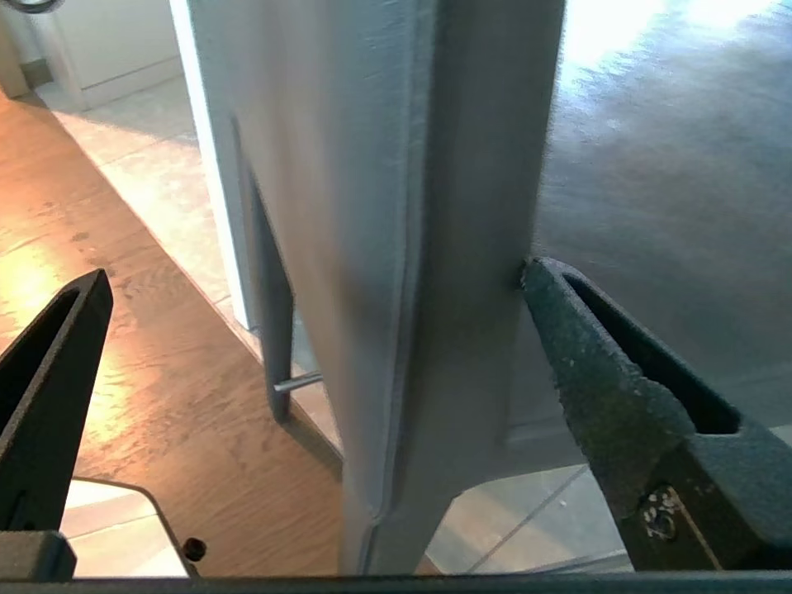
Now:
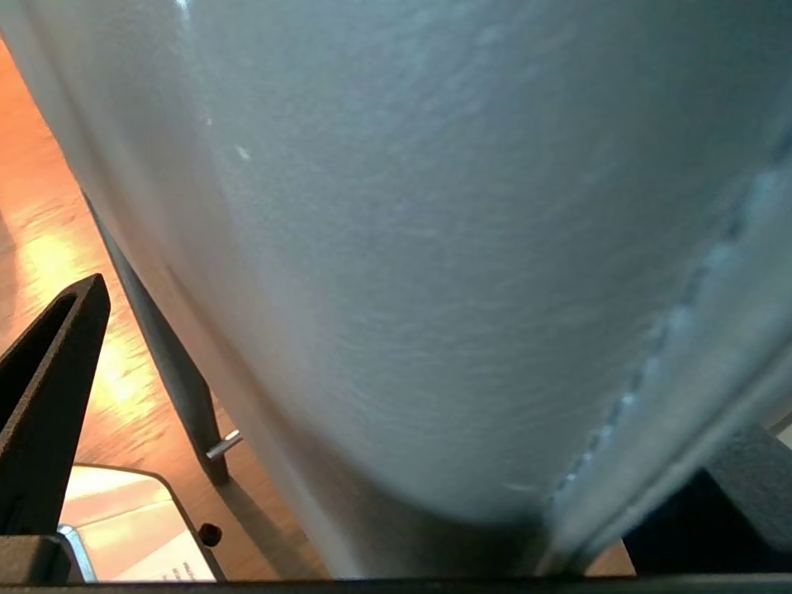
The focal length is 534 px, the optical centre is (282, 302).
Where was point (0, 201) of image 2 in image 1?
out of view
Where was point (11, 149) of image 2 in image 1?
out of view
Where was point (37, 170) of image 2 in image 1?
out of view
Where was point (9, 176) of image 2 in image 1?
out of view
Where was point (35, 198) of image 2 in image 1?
out of view
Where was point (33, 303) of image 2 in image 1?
out of view
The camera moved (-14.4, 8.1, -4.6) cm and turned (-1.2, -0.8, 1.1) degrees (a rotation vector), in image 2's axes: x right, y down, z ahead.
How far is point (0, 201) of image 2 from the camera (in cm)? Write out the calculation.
In image 1: out of view, so can't triangulate
Estimated depth: about 129.1 cm
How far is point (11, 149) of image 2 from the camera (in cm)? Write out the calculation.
In image 1: out of view, so can't triangulate
Estimated depth: about 143.5 cm
